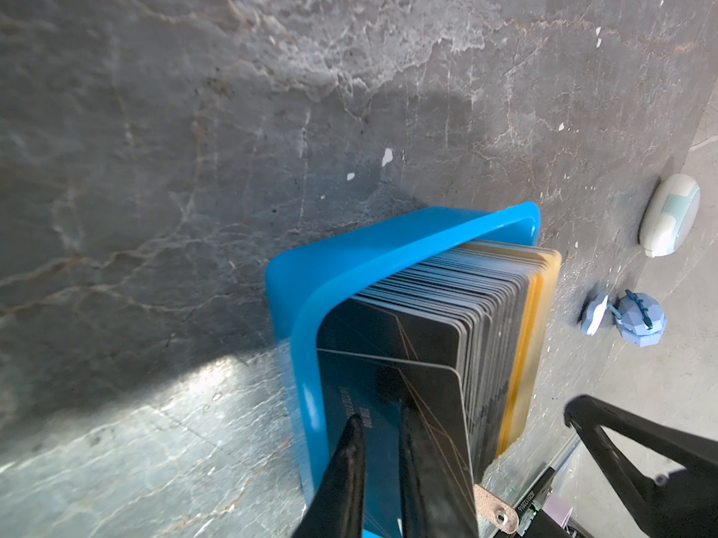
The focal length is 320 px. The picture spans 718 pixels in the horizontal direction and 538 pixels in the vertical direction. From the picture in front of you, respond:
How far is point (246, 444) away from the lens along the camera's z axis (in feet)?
0.382

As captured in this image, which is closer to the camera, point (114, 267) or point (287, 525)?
point (114, 267)

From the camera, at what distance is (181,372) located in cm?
9.4

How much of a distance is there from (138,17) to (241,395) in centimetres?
9.6

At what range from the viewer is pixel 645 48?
0.713ft

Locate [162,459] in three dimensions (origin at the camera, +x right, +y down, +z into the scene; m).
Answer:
(-0.057, 0.052, 0.100)

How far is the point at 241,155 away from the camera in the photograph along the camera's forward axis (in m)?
0.083

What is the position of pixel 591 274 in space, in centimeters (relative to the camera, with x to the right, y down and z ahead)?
(24.8, 0.5, 31.7)

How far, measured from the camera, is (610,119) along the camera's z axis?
21.9cm

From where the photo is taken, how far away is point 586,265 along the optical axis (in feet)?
0.980

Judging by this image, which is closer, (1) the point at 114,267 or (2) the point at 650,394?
(1) the point at 114,267

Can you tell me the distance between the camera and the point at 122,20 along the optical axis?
2.47 inches

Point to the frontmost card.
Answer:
(387,377)

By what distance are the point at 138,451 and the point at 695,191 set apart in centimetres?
57.2

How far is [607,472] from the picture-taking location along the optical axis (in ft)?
0.508

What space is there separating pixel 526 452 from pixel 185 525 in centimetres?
40.1

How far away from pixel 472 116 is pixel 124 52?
0.116m

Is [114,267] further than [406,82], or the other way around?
[406,82]
